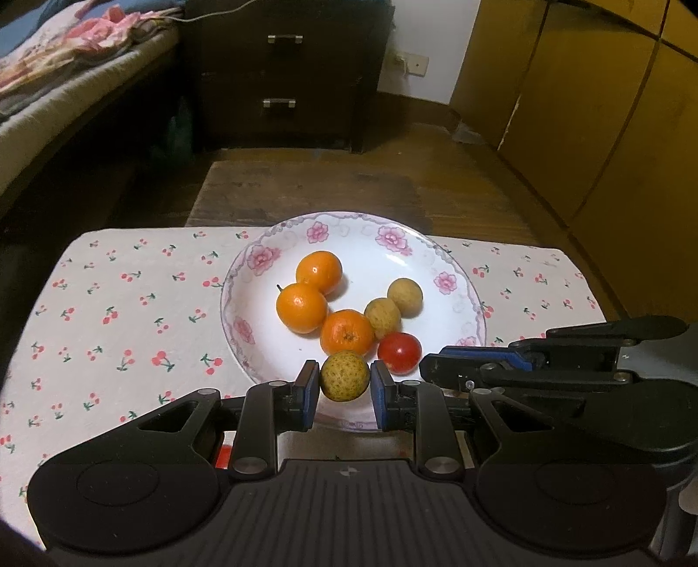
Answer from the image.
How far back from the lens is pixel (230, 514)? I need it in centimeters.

4.6 centimeters

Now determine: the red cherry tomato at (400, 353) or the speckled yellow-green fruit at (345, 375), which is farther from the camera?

the red cherry tomato

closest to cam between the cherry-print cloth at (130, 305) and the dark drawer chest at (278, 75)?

the cherry-print cloth

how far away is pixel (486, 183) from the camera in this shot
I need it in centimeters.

101.6 centimeters

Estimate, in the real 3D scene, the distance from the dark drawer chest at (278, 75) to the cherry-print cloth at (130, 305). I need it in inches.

31.3 inches

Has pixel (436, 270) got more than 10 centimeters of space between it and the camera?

yes

